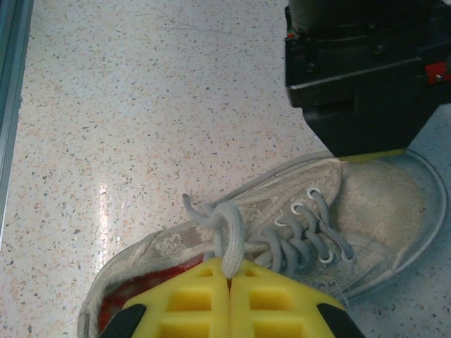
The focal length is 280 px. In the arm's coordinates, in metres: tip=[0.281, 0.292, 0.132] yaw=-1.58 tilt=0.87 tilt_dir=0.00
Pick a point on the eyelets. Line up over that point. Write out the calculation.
Eyelets: pixel (313, 189)
Spot straight below the gripper: (232, 284)
Gap right in the picture: about 0.053 m
Gap up in the picture: about 0.055 m
Picture right, in the arm's axes = (cos(yaw), sin(yaw)) = (cos(-1.58), sin(-1.58)) = (-0.009, -1.000)
Picture up, in the arm's axes = (-sin(yaw), cos(yaw)) = (1.000, -0.009)
Move = gap right * picture right + gap up * picture up = 0.053 * (-0.009, -1.000) + 0.055 * (1.000, -0.009) = (0.055, -0.053) m
Target = tip + move = (0.281, 0.292) + (0.055, -0.053) = (0.336, 0.239) m
Distance to move = sqrt(0.055^2 + (-0.053)^2) = 0.076 m
Already lined up (within 0.02 m)? 0.076 >= 0.02, so no
